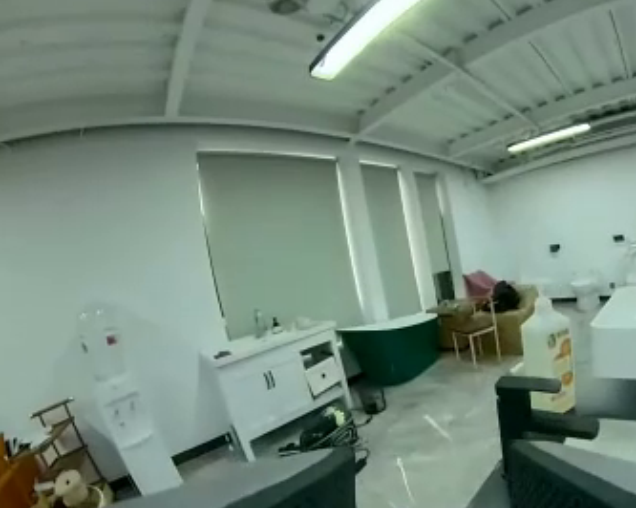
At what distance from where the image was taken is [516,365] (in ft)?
6.61

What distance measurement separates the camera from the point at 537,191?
3.92 metres

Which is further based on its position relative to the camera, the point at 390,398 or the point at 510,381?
the point at 390,398

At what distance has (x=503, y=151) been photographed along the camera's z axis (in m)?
3.99

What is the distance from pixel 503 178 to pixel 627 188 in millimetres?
2117

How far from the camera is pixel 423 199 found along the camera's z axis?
394.8 centimetres

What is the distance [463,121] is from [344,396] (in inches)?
134.72

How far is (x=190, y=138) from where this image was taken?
2.56 metres

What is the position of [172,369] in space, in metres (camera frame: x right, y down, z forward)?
(-1.147, 0.814, 2.141)

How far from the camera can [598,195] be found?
3052mm

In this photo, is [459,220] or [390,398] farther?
[459,220]

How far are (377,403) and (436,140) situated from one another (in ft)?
11.42

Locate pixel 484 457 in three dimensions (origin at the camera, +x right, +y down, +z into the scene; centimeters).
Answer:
(82.7, 110.4, 112.0)

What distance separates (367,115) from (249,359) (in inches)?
100.63

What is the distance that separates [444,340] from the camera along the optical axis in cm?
288.5

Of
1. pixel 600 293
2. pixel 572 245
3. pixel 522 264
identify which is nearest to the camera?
pixel 600 293

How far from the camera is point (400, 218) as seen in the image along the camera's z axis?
369.2cm

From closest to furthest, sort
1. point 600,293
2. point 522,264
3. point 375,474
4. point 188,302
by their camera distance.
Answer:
point 375,474, point 188,302, point 600,293, point 522,264

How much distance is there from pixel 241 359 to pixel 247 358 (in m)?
0.04

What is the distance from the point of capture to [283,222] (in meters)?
2.94

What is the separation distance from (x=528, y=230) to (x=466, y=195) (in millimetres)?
1270

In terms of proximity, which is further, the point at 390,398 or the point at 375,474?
the point at 390,398

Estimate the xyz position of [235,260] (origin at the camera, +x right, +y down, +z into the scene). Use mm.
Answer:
(-712, 49, 2637)
